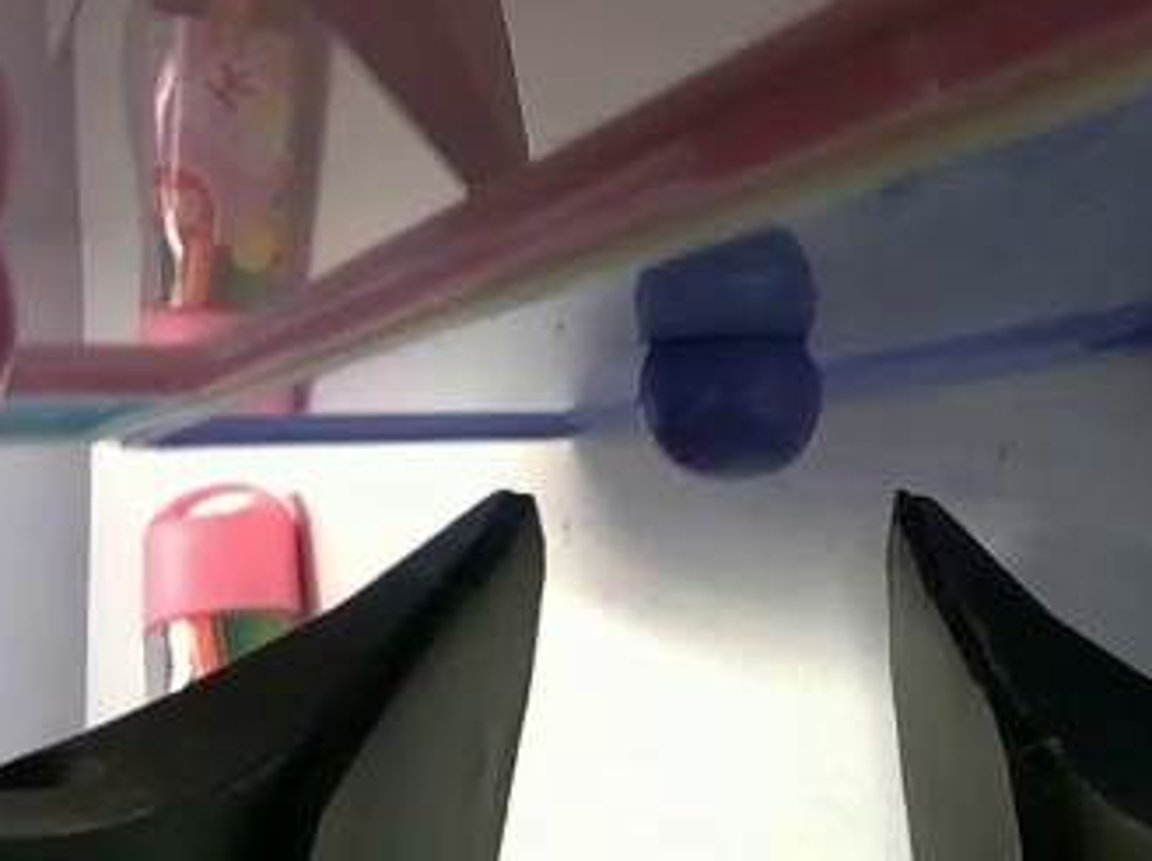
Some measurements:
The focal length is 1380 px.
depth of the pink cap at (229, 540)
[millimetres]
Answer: 382
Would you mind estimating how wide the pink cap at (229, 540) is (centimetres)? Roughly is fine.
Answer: 4
